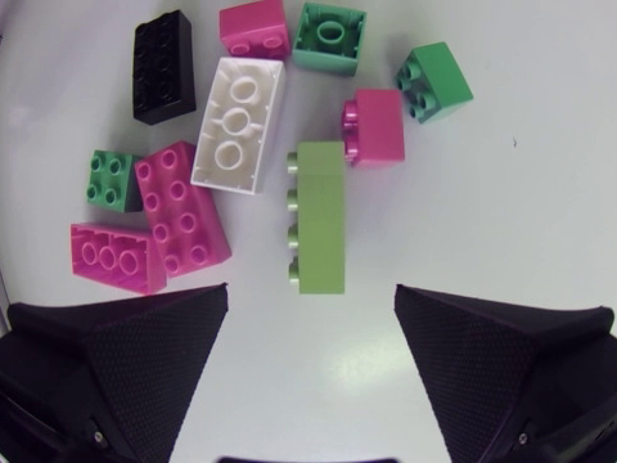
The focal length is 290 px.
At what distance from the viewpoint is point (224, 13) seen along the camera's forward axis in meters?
0.11

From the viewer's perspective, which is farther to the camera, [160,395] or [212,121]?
[212,121]

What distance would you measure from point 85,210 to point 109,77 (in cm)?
9.0

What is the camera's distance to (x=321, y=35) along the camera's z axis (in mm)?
120

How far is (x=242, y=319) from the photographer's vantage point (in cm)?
15.5

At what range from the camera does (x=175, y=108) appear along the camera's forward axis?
5.18 inches

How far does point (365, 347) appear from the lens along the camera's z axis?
0.505 ft

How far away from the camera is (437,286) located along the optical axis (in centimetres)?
14.8

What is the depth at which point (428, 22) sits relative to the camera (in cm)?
13.0

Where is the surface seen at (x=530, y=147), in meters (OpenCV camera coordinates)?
(0.135, -0.050, 0.136)

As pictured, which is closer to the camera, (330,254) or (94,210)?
(330,254)

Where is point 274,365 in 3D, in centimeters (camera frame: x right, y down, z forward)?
(-2.0, 7.9, 15.8)

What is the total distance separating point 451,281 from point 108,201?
192mm

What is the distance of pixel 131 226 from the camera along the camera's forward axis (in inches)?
5.99

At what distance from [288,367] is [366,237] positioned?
3.43 inches

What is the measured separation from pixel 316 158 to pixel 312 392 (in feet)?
0.44

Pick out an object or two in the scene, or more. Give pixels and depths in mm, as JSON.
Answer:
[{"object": "lime brick", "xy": [320, 219], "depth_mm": 116}]

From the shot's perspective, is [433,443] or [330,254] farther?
[433,443]
